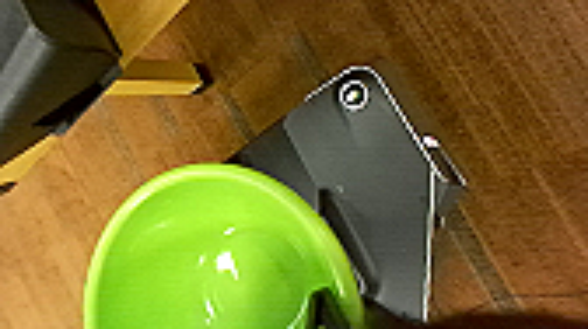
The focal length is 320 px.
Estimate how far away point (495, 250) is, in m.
0.814
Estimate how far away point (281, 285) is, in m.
0.154
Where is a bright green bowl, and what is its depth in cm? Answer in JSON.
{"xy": [218, 250], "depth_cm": 16.7}
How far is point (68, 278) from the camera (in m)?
1.925
